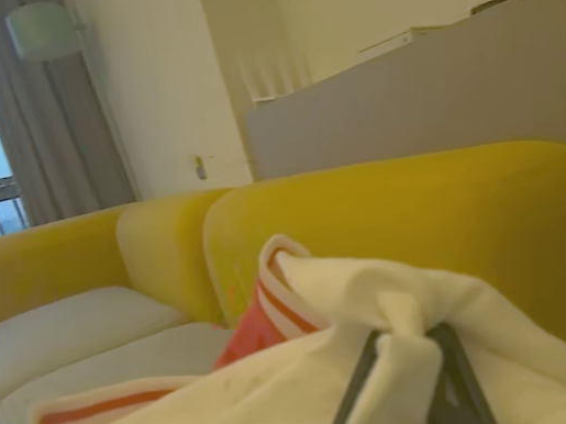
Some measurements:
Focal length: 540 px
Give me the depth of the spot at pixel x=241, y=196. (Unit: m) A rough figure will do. 1.44 meters.
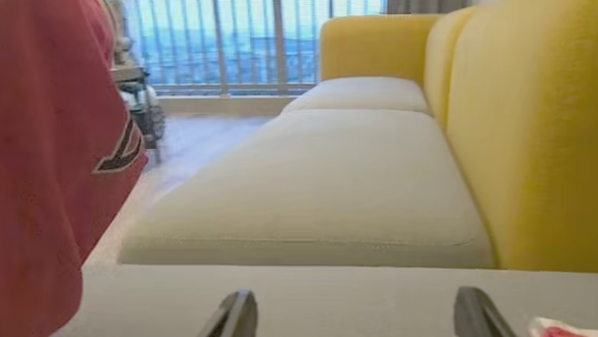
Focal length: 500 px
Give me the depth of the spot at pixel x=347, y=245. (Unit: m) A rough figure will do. 0.68 meters.
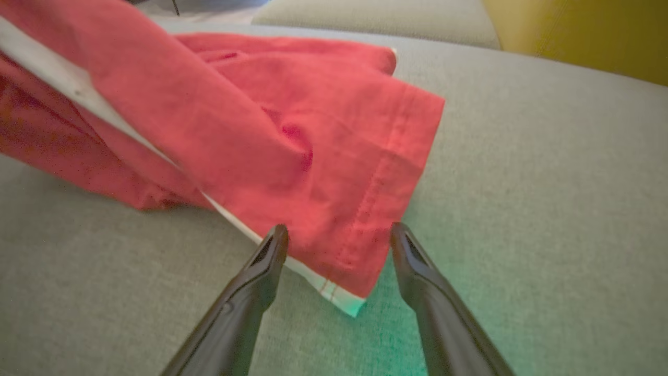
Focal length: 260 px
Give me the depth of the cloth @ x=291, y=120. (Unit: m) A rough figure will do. 0.12 meters.
